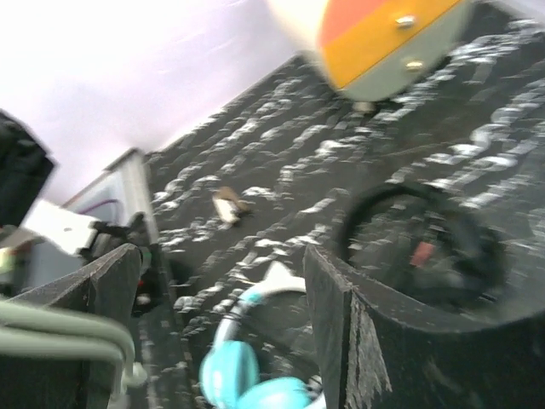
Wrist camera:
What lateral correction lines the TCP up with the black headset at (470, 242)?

Estimate: 25.8 cm to the right.

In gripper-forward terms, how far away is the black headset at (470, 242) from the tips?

Looks like 13.9 cm.

